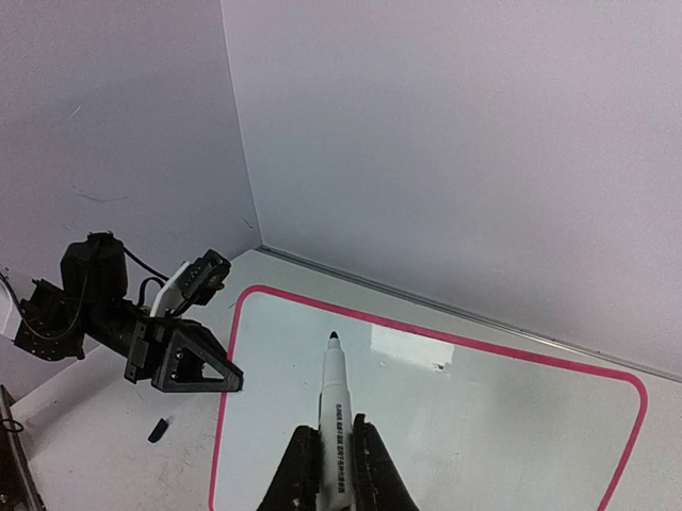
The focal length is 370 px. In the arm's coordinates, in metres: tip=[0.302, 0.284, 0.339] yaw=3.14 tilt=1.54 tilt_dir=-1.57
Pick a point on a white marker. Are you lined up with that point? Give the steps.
White marker: pixel (337, 495)
Going straight down, the gripper lands at: (341, 439)
Error right in the picture ≈ -0.001 m
Error up in the picture ≈ -0.022 m
Picture right, in the arm's axes = (cos(yaw), sin(yaw)) = (cos(3.14), sin(3.14)) = (-1.000, 0.002)
Picture up, in the arm's axes = (-sin(yaw), cos(yaw)) = (-0.002, -1.000)
Move = error right × picture right + error up × picture up = -0.001 × (-1.000, 0.002) + (-0.022) × (-0.002, -1.000) = (0.001, 0.022) m
Target = tip + move = (0.302, 0.284) + (0.001, 0.022) = (0.303, 0.306) m
Distance to move = √(0.001² + 0.022²) = 0.022 m
Lined up (within 0.02 m)? 0.022 ≥ 0.02, so no
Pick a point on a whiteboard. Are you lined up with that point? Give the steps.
Whiteboard: pixel (488, 426)
Going straight down, the gripper lands at: (341, 439)
Error right in the picture ≈ 0.095 m
Error up in the picture ≈ 0.084 m
Picture right, in the arm's axes = (cos(yaw), sin(yaw)) = (cos(3.14), sin(3.14)) = (-1.000, 0.002)
Picture up, in the arm's axes = (-sin(yaw), cos(yaw)) = (-0.002, -1.000)
Move = error right × picture right + error up × picture up = 0.095 × (-1.000, 0.002) + 0.084 × (-0.002, -1.000) = (-0.095, -0.084) m
Target = tip + move = (0.302, 0.284) + (-0.095, -0.084) = (0.207, 0.200) m
Distance to move = √((-0.095)² + (-0.084)²) = 0.127 m
Lined up (within 0.02 m)? 0.127 ≥ 0.02, so no
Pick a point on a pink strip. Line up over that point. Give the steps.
Pink strip: pixel (476, 345)
Going straight down, the gripper lands at: (341, 439)
Error right in the picture ≈ 0.091 m
Error up in the picture ≈ 0.125 m
Picture right, in the arm's axes = (cos(yaw), sin(yaw)) = (cos(3.14), sin(3.14)) = (-1.000, 0.002)
Picture up, in the arm's axes = (-sin(yaw), cos(yaw)) = (-0.002, -1.000)
Move = error right × picture right + error up × picture up = 0.091 × (-1.000, 0.002) + 0.125 × (-0.002, -1.000) = (-0.091, -0.125) m
Target = tip + move = (0.302, 0.284) + (-0.091, -0.125) = (0.211, 0.159) m
Distance to move = √((-0.091)² + (-0.125)²) = 0.155 m
Already lined up (within 0.02 m)? 0.155 ≥ 0.02, so no
